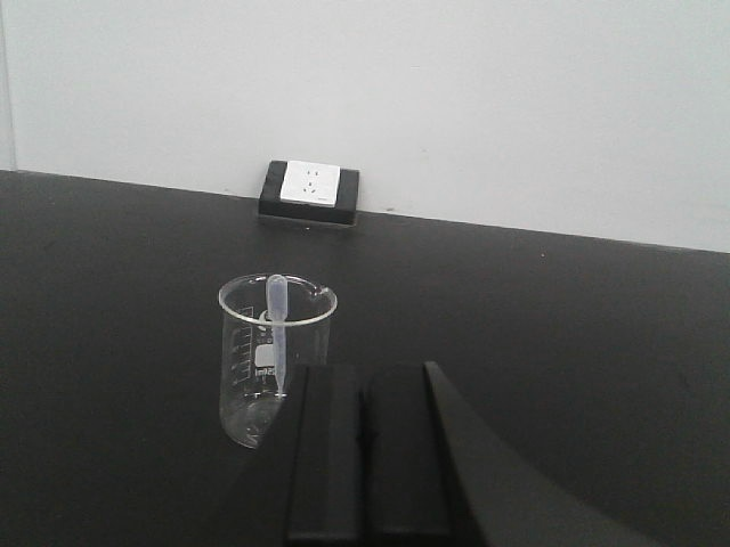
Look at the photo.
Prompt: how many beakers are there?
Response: just one

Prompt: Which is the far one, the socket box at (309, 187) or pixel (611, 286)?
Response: socket box at (309, 187)

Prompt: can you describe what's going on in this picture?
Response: a clear glass beaker with a plastic dropper in it stands on a wide black tabletop. behind it, a white power outlet on a black box sits near a plain pale wall. the dark gripper pokes into view at the bottom.

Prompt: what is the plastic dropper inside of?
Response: the dropper is standing inside the clear glass beaker.

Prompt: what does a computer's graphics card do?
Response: it handles drawing images and video so they can show up on the screen.

